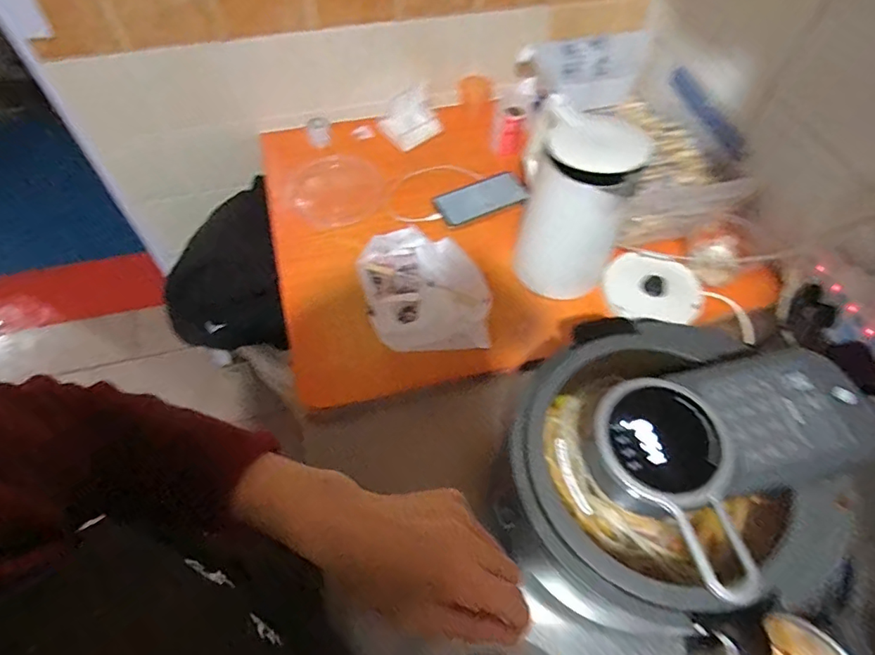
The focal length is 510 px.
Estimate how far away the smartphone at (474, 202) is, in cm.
89.6
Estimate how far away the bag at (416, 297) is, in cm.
77.0
